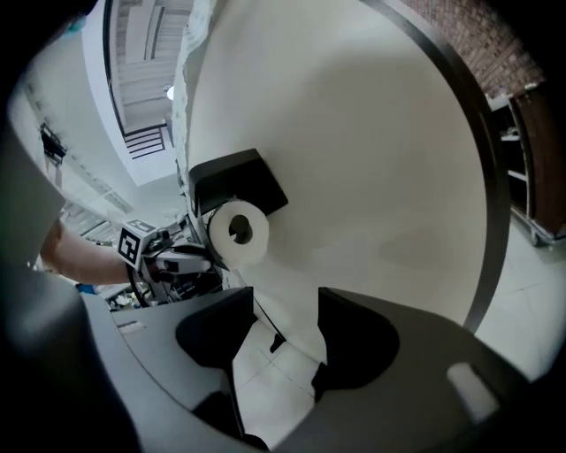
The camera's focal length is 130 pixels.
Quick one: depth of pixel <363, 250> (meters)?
0.145 m
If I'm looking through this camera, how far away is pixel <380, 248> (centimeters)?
12.8 cm
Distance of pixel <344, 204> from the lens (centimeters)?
14.0 cm
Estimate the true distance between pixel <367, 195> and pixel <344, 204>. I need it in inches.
1.1 in
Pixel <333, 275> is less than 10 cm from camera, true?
nope
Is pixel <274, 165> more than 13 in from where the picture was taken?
nope
